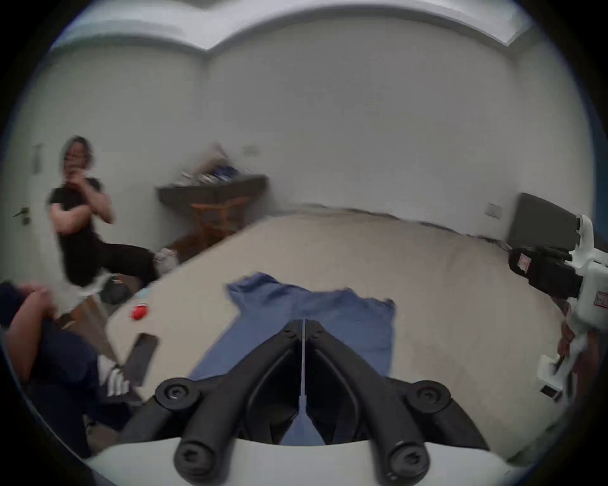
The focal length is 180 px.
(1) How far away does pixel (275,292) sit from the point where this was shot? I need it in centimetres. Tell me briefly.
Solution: That's 47.6 centimetres.
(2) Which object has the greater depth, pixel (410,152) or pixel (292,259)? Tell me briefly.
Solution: I think pixel (410,152).
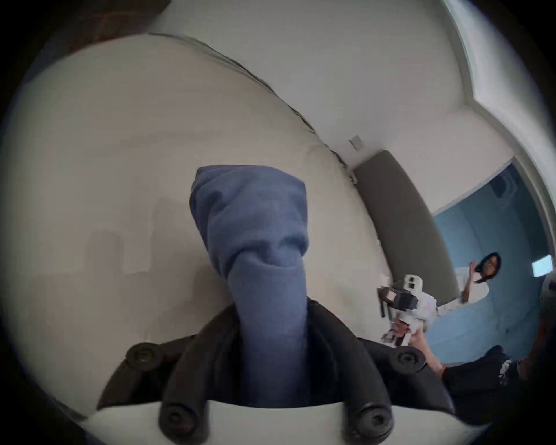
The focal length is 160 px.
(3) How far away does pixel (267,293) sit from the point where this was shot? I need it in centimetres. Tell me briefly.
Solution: That's 7.5 centimetres.
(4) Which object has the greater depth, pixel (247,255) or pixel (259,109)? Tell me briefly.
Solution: I think pixel (259,109).
